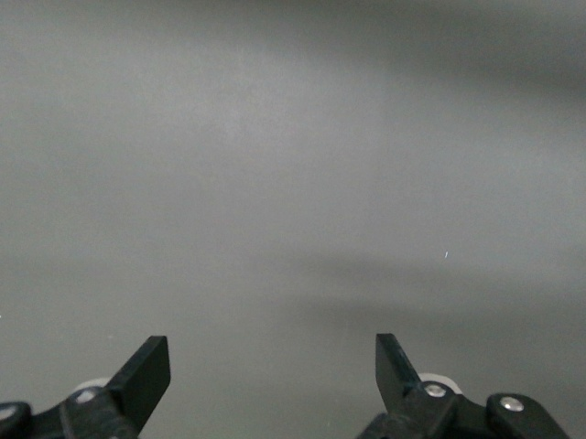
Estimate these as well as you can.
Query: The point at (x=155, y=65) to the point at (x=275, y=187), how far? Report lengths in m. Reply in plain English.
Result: It comes to 0.245 meters.
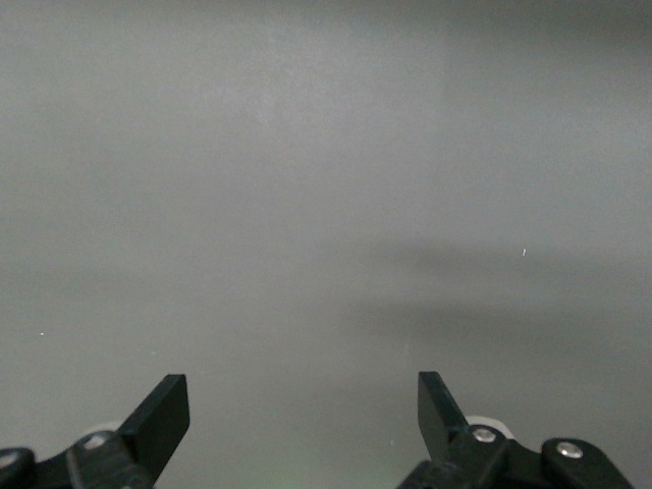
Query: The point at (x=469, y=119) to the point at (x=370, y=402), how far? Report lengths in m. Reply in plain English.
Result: It comes to 0.408 meters.
